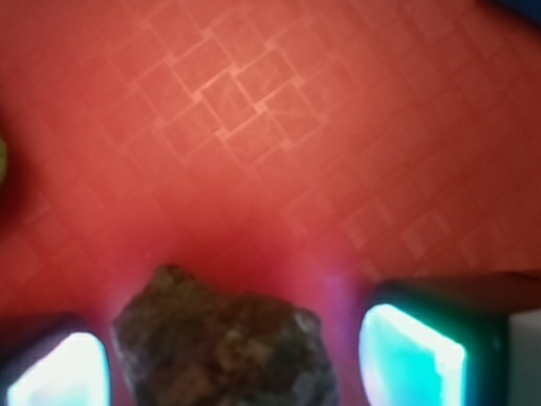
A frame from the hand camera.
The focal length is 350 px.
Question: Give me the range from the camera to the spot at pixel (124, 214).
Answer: 2.3 inches

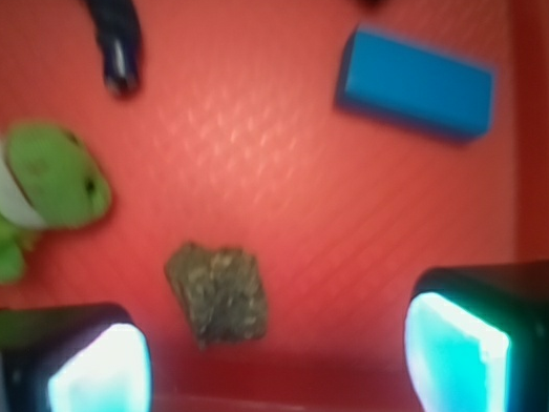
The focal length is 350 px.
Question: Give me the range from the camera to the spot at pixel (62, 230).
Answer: 4.7 inches

